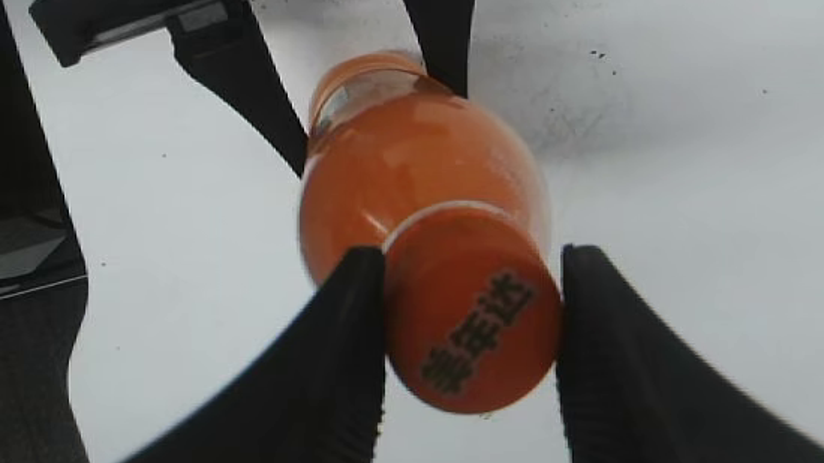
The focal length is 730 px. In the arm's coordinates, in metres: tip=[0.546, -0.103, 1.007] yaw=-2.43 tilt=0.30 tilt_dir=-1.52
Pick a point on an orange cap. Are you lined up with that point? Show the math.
Orange cap: at (472, 325)
Going straight down, the gripper lands at: (476, 310)
Gap right in the picture ~ -0.003 m
Gap up in the picture ~ 0.004 m
Picture right, in the arm's axes = (cos(yaw), sin(yaw)) = (cos(-2.43), sin(-2.43)) = (-0.757, -0.653)
Picture up, in the arm's axes = (-sin(yaw), cos(yaw)) = (0.653, -0.757)
Move = gap right * picture right + gap up * picture up = -0.003 * (-0.757, -0.653) + 0.004 * (0.653, -0.757) = (0.005, -0.001) m
Goal = tip + move = (0.546, -0.103) + (0.005, -0.001) = (0.551, -0.104) m
Distance to move = sqrt(0.005**2 + (-0.001)**2) = 0.005 m
Lined up (within 0.02 m)? 0.005 < 0.02, so yes
